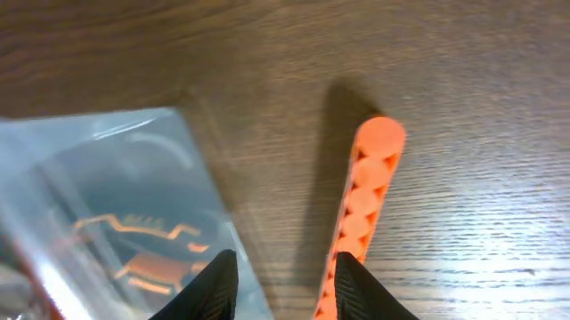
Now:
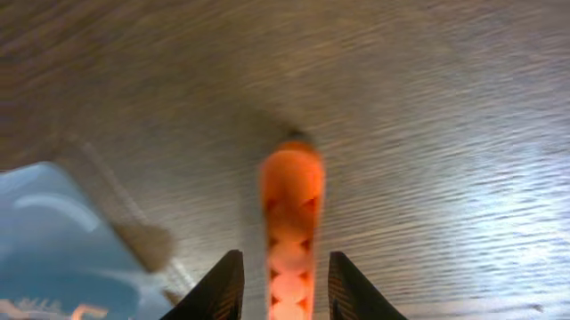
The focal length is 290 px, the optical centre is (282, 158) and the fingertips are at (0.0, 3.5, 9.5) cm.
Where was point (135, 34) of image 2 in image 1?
[271, 19]
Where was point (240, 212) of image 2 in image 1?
[316, 169]
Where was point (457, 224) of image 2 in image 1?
[482, 197]
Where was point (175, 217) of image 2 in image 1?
[261, 166]
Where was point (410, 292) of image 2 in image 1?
[435, 249]
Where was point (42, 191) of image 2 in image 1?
[155, 131]
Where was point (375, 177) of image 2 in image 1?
[428, 153]
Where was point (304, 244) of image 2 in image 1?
[377, 190]
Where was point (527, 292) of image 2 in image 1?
[525, 257]
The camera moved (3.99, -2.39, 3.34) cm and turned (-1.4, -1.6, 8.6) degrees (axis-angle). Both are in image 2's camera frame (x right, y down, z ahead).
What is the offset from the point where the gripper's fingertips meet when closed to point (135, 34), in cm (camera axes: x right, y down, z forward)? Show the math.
Same point in image 1: (271, 19)
Lens distortion: small
Without the rotation = (271, 19) rotated by (1.4, 1.6, -8.6) degrees = (258, 13)
Shift in x = 258 - 135 = 123 px
Pixels from centre = 258 - 282 = -24 px
Depth = (focal length * move right - pixels from centre * move ahead) / shift = (290 * 3.99 - (-24) * 3.34) / 123 = (1157.1 - (-80.16)) / 123 = 1237.26 / 123 = 10.1 cm
Right of the camera = (x - centre x) * depth / focal length = (135 - 282) * 10.1 / 290 = -5.1 cm
Down from the camera = (y - centre y) * depth / focal length = (34 - 158) * 10.1 / 290 = -4.3 cm
From the fingertips = (right, down, depth) - fingertips = (-5.1, -4.3, 10.1) - (0.0, 3.5, 9.5) = (-5.1, -7.8, 0.6) cm
Would the fingertips close on that exact spot? no
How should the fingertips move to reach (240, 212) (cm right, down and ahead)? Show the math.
Same point in image 1: (316, 169)
Lens distortion: small
Without the rotation = (316, 169) rotated by (1.4, 1.6, -8.6) degrees = (325, 156)
Shift in x = 325 - 240 = 85 px
Pixels from centre = 325 - 282 = 43 px
Depth = (focal length * move right - pixels from centre * move ahead) / shift = (290 * 3.99 - 43 * 3.34) / 85 = (1157.1 - 143.62) / 85 = 1013.48 / 85 = 11.9 cm
Right of the camera = (x - centre x) * depth / focal length = (240 - 282) * 11.9 / 290 = -1.7 cm
Down from the camera = (y - centre y) * depth / focal length = (212 - 158) * 11.9 / 290 = 2.2 cm
From the fingertips = (right, down, depth) - fingertips = (-1.7, 2.2, 11.9) - (0.0, 3.5, 9.5) = (-1.7, -1.3, 2.4) cm
Would the fingertips close on that exact spot? no
